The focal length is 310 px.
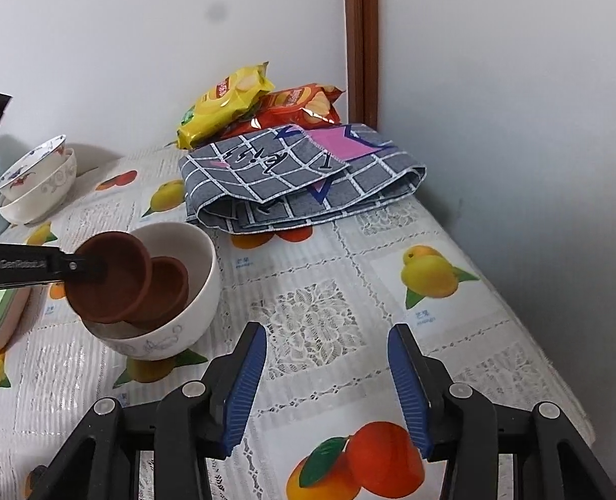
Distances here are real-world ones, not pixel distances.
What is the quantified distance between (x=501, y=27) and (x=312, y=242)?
33.8 cm

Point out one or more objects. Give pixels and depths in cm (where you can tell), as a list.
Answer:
- white bowl [200,292]
- desk [321,312]: 24.1 cm

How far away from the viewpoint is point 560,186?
0.806 feet

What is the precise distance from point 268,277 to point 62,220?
38.0cm

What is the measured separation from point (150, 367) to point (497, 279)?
0.438 m

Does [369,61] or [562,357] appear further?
[369,61]

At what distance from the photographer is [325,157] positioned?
0.362 metres

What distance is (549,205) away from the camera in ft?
0.878

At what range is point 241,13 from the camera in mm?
454

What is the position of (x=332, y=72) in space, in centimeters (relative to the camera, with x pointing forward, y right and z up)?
(58.4, 4.7, 37.8)

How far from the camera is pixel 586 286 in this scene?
230 millimetres

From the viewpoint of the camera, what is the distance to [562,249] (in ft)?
0.853

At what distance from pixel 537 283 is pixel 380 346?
0.835 ft

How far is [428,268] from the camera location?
0.256 metres

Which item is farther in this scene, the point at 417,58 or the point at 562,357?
the point at 417,58

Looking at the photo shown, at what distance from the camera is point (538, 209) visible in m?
0.286

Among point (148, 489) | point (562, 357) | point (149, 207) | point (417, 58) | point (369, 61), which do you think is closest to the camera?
point (148, 489)

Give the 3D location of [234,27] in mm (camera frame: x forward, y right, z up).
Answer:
(470, -147, 421)
